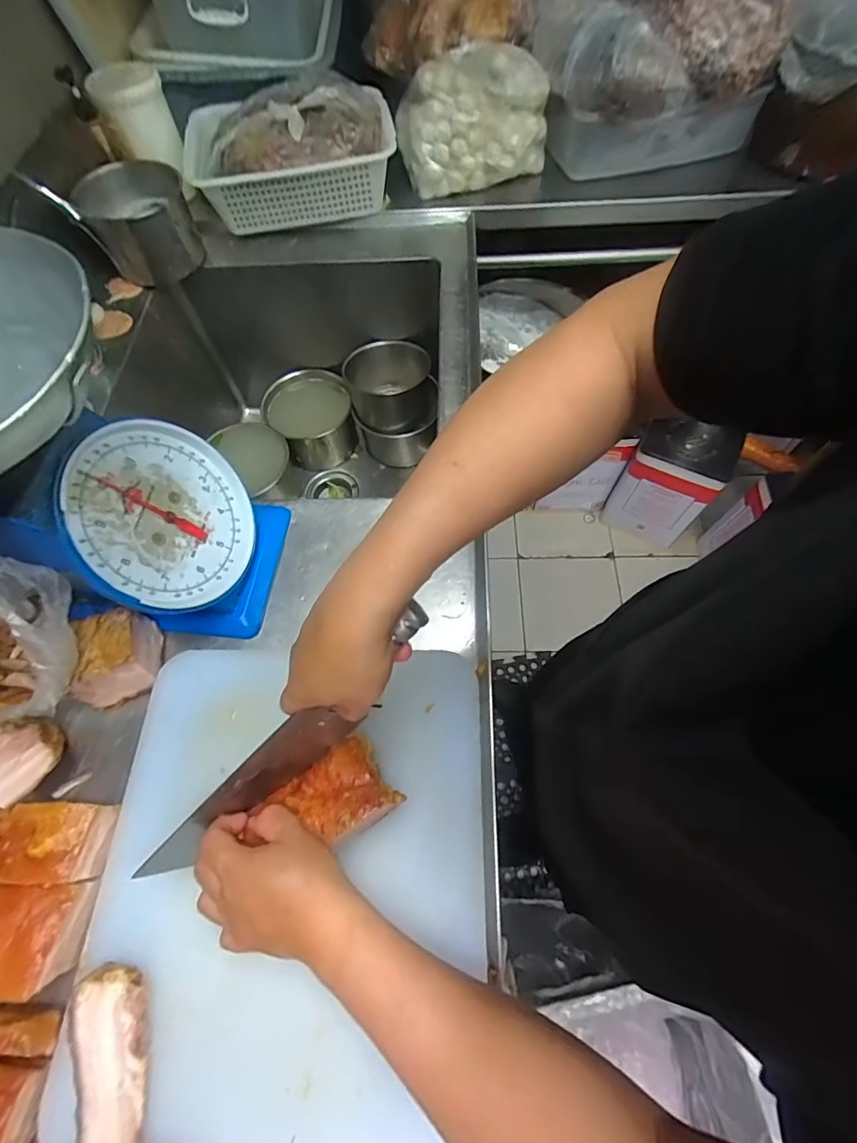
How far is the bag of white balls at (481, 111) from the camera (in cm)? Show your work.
Endpoints: (472, 42), (471, 192)
True span ~ 27.0 cm
Span in pixels = sqrt((472 - 471)**2 + (192 - 42)**2) = 150 px
Focal length ~ 470 px
Depth = focal length * true span / span in pixels = 470 * 27.0 / 150 = 84.6 cm
